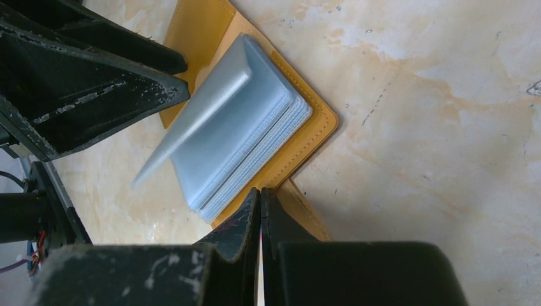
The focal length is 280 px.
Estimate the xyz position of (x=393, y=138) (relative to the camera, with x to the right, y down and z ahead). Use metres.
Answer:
(0.053, -0.007, 0.117)

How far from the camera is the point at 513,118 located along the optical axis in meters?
0.09

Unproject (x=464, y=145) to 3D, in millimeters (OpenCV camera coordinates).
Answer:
(72, -3, 102)

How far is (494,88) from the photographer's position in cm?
9.7

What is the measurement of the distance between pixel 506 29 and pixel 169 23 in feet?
0.74

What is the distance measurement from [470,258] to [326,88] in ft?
0.30

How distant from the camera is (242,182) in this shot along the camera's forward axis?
0.498ft

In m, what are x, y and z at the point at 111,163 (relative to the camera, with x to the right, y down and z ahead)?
(-0.163, 0.009, 0.281)

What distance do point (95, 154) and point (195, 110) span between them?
210 mm

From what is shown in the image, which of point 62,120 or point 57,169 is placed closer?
point 62,120

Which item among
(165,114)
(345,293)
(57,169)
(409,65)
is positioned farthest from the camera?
(57,169)

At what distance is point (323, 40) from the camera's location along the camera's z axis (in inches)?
5.56

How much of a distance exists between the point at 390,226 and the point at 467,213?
0.03m

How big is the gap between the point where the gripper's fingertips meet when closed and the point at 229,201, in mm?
24

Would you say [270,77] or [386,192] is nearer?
[386,192]

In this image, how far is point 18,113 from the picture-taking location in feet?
0.42

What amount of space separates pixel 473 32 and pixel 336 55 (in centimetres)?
5.5

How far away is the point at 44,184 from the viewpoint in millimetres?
382

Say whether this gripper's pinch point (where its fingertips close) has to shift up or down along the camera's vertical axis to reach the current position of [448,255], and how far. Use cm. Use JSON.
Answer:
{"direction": "down", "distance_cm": 1.7}

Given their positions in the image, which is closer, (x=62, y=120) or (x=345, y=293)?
(x=345, y=293)

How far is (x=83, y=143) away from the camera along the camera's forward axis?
0.15 meters

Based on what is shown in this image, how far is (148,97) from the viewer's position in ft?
0.53

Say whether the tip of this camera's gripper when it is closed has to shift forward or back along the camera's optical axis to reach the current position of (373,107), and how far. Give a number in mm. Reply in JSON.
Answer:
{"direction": "back", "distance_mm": 26}

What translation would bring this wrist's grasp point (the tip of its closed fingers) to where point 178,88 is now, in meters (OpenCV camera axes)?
(-0.051, -0.060, 0.015)

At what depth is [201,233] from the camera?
0.619ft

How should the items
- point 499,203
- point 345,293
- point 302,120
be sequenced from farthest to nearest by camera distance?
point 302,120, point 499,203, point 345,293

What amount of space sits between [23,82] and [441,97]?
0.624 ft
